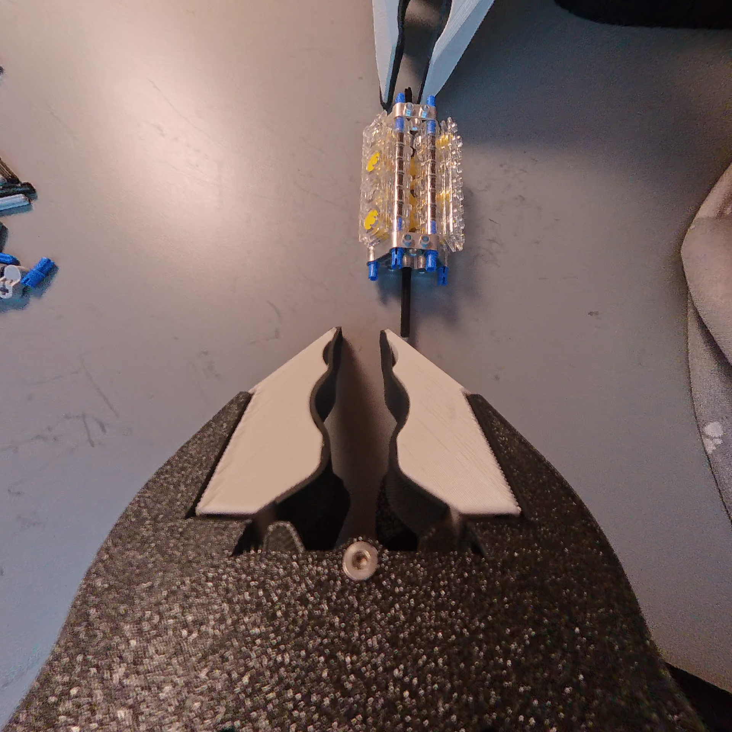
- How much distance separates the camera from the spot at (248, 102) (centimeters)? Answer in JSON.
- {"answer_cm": 17.8}
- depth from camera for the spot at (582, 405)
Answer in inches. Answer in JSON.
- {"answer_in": 6.2}
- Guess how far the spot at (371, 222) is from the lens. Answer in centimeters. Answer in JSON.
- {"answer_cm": 14.4}
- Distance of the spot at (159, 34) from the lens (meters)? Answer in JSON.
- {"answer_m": 0.182}
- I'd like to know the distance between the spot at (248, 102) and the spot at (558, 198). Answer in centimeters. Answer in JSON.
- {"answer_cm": 19.0}
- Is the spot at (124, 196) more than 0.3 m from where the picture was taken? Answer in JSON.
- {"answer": false}
